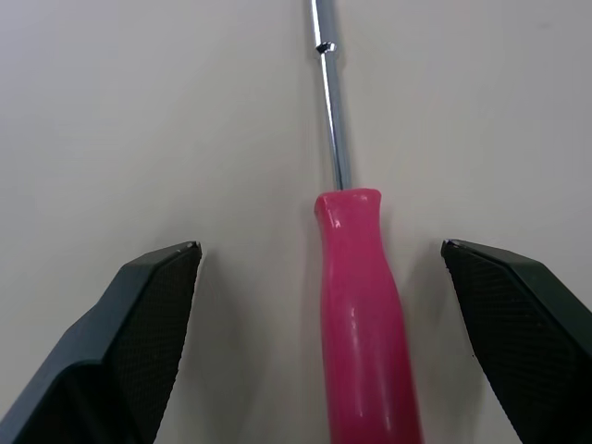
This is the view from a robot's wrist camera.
The real-world distance between the pink screwdriver at pixel (x=360, y=304) and the surface at (x=234, y=374) is approximately 0.040 metres.
Seen from the camera, the pink screwdriver at pixel (x=360, y=304) lies at a depth of 0.092 metres.
Seen from the camera, of the surface at (x=271, y=110) and the surface at (x=444, y=312) the further one is the surface at (x=271, y=110).
In the real scene, the surface at (x=283, y=215) and the surface at (x=408, y=302) are separated by 0.045 metres, point to point.
By my estimate, the surface at (x=139, y=231) is 0.117 metres from the camera.
The depth of the surface at (x=408, y=302) is 0.103 metres.
The surface at (x=139, y=231) and the surface at (x=444, y=312) sit about 0.097 metres from each other.
